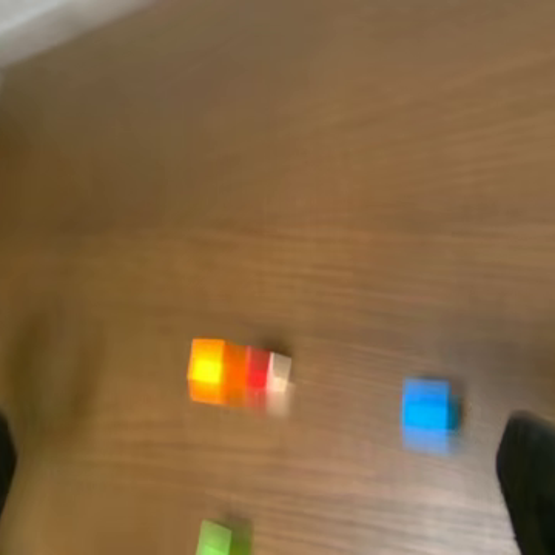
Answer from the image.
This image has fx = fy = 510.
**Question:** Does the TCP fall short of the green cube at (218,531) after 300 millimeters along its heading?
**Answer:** no

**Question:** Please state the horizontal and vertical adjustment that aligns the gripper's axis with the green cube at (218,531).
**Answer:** left by 28 millimeters, then down by 260 millimeters

